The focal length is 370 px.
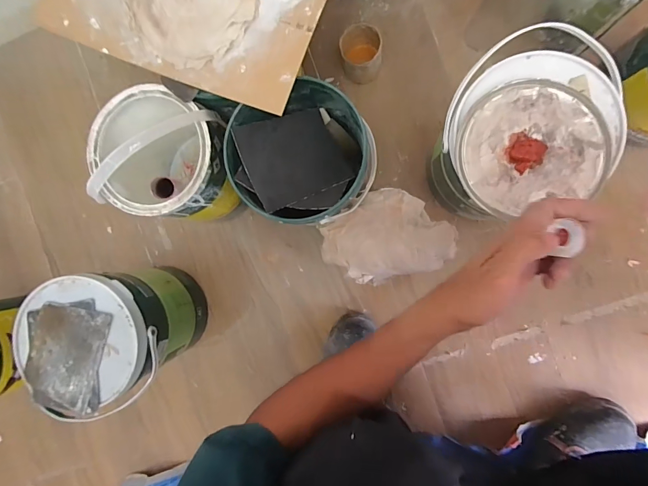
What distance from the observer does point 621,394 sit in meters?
0.59

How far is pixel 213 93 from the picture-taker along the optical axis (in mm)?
454

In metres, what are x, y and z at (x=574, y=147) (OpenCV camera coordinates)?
(0.260, -0.099, 0.392)

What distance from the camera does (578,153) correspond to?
39.0 centimetres

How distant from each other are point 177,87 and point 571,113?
44.6 centimetres

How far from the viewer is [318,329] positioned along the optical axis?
2.135 feet

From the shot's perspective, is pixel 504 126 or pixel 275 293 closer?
pixel 504 126

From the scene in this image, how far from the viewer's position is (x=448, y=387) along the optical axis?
61.2 centimetres

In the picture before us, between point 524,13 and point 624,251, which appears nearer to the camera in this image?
point 524,13

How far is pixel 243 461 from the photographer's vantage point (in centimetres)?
32.4

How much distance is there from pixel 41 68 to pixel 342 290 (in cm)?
67.9

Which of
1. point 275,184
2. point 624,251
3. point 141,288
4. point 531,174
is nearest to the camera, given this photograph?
point 531,174

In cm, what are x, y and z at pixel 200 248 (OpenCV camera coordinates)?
(-22.1, 1.0, 66.5)

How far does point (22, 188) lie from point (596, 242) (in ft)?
3.30

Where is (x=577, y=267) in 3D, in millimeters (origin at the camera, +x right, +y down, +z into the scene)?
(392, 39, 583)

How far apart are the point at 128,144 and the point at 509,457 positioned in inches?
26.04

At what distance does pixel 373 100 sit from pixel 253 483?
1.845 ft

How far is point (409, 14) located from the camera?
0.62 m

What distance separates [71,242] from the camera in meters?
0.69

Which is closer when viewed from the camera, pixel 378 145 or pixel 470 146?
pixel 470 146

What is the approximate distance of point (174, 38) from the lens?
1.457ft

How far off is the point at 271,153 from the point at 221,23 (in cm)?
15.7

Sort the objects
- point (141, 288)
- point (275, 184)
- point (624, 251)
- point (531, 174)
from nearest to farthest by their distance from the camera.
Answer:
point (531, 174), point (275, 184), point (141, 288), point (624, 251)
